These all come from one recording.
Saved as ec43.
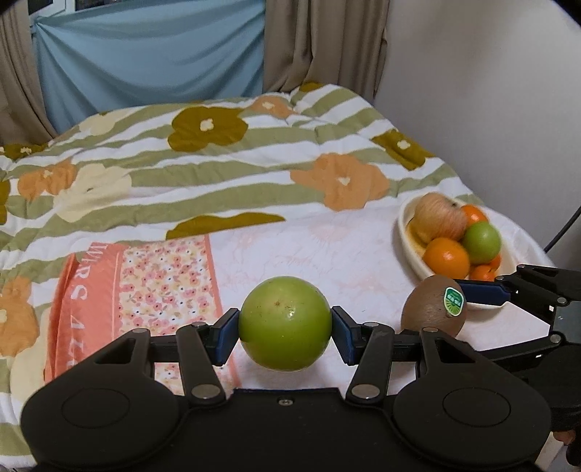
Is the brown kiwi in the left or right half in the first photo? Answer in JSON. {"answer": "right"}
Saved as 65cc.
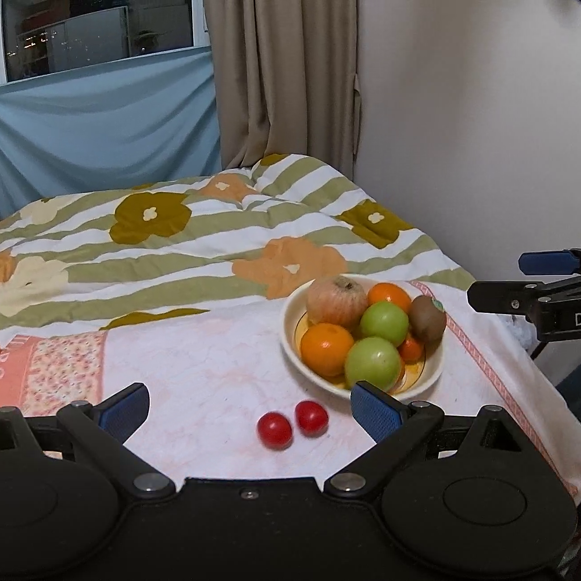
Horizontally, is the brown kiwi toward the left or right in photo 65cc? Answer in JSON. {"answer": "right"}
